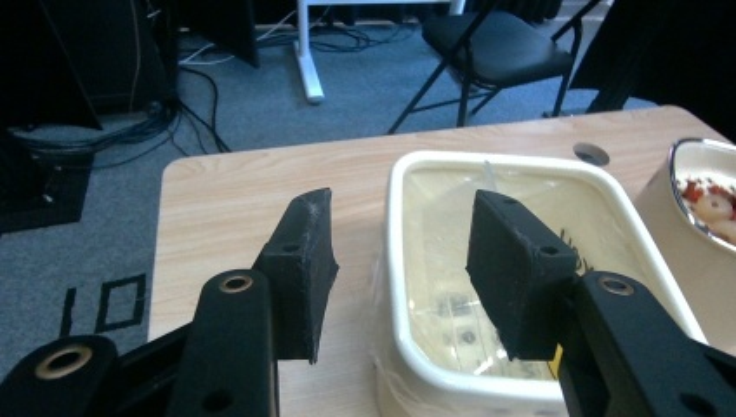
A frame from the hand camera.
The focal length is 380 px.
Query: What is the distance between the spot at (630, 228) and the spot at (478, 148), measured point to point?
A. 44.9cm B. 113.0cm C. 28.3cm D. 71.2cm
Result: C
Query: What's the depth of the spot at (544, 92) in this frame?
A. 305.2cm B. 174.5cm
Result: B
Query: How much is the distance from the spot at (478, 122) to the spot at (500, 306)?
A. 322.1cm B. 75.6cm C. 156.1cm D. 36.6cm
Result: C
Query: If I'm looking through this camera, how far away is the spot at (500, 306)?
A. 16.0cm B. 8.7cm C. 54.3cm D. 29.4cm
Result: B
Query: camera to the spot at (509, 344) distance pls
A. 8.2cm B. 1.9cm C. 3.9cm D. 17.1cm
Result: A
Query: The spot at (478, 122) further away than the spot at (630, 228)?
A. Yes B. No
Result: A
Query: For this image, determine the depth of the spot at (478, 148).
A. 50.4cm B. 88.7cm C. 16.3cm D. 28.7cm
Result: A
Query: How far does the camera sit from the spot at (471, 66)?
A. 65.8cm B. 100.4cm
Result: B
